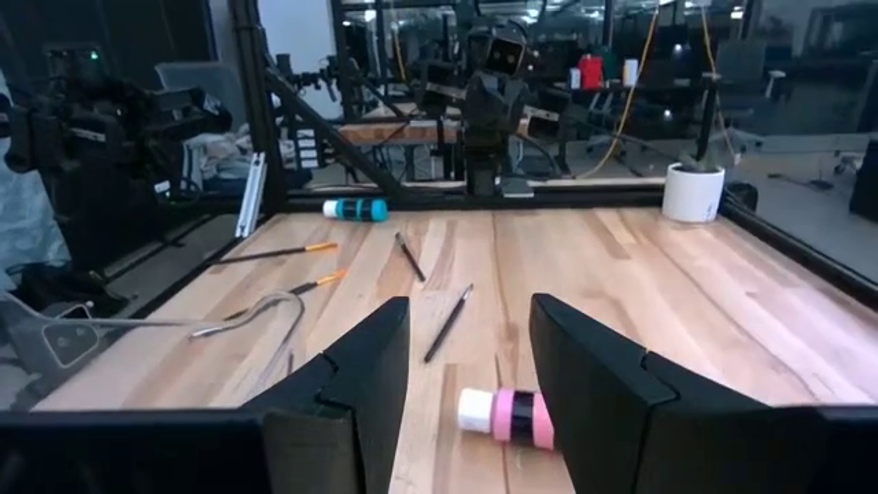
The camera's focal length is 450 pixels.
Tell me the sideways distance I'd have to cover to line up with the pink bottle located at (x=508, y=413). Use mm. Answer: Right: 35 millimetres
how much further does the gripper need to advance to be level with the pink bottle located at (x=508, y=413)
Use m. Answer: Approximately 0.133 metres
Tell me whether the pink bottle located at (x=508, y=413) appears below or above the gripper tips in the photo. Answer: Below
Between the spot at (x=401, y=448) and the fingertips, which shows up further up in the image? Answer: The fingertips
